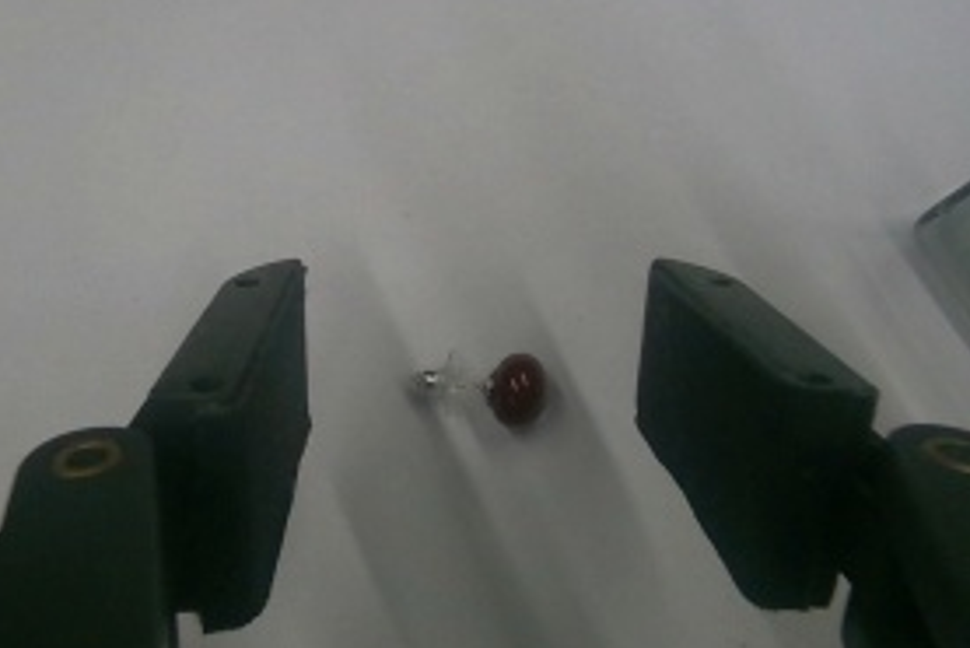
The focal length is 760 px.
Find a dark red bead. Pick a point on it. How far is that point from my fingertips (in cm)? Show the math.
Where the fingertips would meet: pixel (454, 313), depth: about 11.2 cm
Dark red bead: pixel (516, 383), depth: about 11.7 cm
Forward = object depth - fingertip depth = 11.7 - 11.2 = 0.5 cm
Right of the fingertips: about 1.0 cm
Down from the fingertips: about 1.1 cm
Straight-line distance = sqrt(forward^2 + right^2 + down^2) = sqrt(0.5^2 + 1.0^2 + 1.1^2) = 1.6 cm
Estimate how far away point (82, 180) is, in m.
0.139
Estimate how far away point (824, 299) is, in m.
0.127
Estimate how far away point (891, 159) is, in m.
0.135
